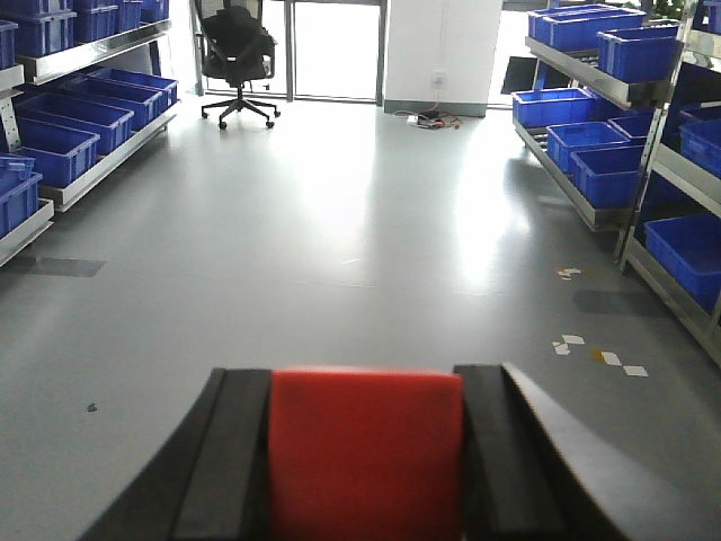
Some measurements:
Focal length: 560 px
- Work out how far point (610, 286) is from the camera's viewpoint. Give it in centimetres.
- Its depth is about 224.8 cm.
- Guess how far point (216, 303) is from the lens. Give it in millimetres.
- Point (216, 303) sits about 2034 mm away.
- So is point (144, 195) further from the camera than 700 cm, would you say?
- nope
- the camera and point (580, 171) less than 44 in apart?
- nope
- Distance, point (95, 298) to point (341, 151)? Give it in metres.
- Around 2.109 m.
